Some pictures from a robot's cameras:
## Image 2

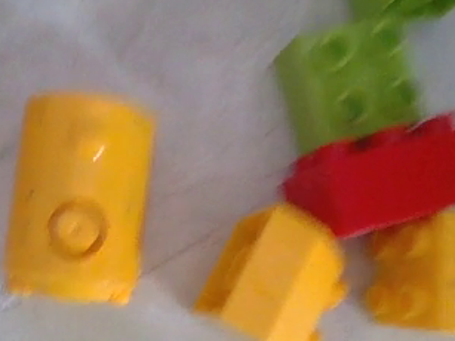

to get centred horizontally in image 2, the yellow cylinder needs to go right.
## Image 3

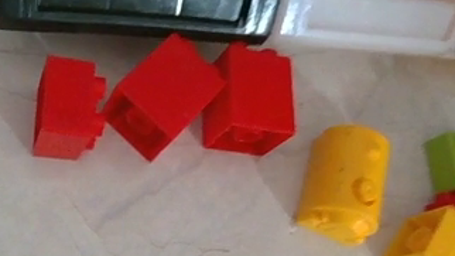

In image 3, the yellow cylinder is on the right.
